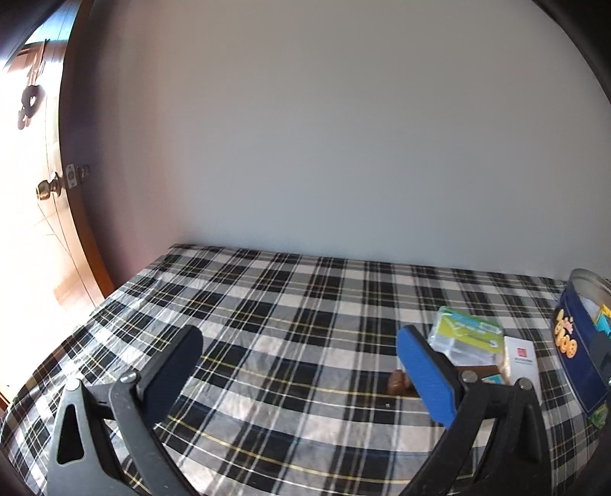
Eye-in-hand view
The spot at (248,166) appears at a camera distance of 33.2 cm.
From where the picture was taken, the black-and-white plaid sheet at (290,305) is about 26.1 cm away.
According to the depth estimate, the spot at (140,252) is 49.9 cm from the camera.
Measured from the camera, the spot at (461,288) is 26.1 cm away.
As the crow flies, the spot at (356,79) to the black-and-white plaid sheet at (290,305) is 30.3 cm.
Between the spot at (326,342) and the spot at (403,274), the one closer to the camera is the spot at (326,342).
